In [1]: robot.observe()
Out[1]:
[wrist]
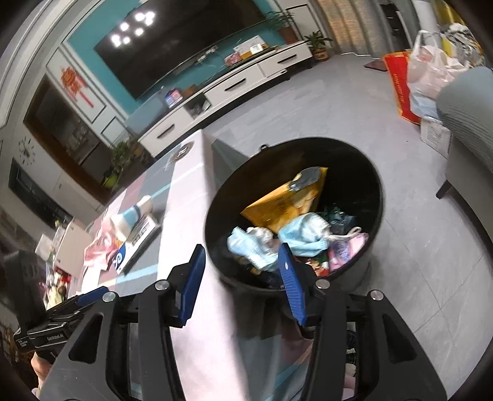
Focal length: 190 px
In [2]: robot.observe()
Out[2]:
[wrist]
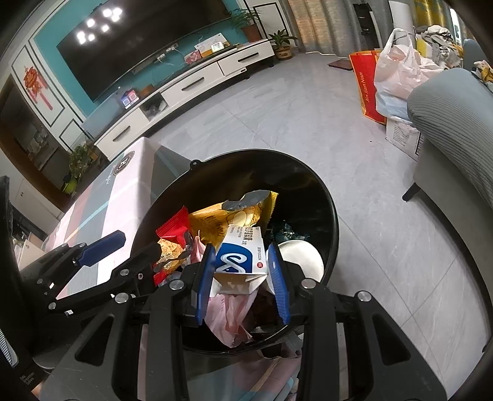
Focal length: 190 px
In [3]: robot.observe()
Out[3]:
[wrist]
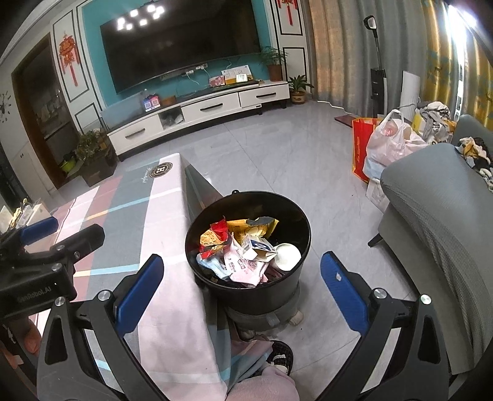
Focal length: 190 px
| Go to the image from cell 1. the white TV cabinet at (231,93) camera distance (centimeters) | 165.1 |
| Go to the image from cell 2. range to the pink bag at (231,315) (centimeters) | 11.4 |
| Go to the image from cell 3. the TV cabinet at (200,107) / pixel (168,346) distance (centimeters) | 194.4 |
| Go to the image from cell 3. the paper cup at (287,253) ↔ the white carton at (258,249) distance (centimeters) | 5.8 |
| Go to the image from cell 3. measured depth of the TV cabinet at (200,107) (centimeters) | 173.0 |
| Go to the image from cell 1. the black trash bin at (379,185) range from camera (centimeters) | 15.4 |
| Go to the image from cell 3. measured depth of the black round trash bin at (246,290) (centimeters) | 24.5 |
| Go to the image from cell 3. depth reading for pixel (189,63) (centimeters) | 159.4 |
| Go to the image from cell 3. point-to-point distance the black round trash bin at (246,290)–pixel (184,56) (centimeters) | 218.7 |
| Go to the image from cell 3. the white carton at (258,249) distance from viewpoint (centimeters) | 27.7 |
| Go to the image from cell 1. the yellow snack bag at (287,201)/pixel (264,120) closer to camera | yellow snack bag at (287,201) |
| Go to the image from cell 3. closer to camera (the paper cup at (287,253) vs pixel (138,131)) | paper cup at (287,253) |
